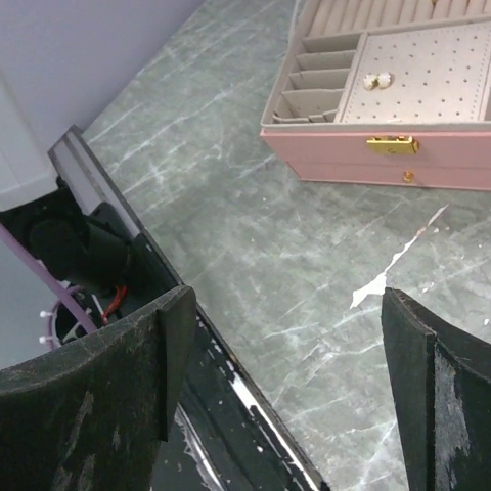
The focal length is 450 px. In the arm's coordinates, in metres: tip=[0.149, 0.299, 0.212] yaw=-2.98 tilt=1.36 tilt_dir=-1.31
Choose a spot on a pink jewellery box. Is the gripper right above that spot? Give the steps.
Pink jewellery box: pixel (425, 99)
Where the gripper would land: (418, 387)
Offset right in the picture ≈ 0.042 m
Offset up in the picture ≈ 0.185 m
Picture right, in the arm's axes = (cos(yaw), sin(yaw)) = (cos(-2.98), sin(-2.98)) = (-0.987, -0.161)
Picture up, in the arm's axes = (-sin(yaw), cos(yaw)) = (0.161, -0.987)
Move = offset right × picture right + offset up × picture up = 0.042 × (-0.987, -0.161) + 0.185 × (0.161, -0.987) = (-0.012, -0.189) m
Target = tip + move = (0.149, 0.299) + (-0.012, -0.189) = (0.137, 0.110) m
Length of the move = √((-0.012)² + (-0.189)²) = 0.189 m
Lined up (within 0.02 m)? 0.189 ≥ 0.02, so no
